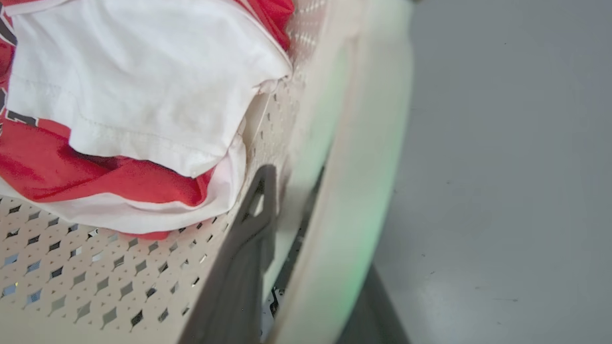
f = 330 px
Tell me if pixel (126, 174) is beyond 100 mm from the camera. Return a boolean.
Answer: true
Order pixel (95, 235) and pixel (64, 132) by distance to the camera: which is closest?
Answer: pixel (64, 132)
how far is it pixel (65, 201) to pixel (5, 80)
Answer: ~87 mm
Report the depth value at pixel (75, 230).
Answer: ~214 mm
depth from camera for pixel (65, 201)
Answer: ~197 mm
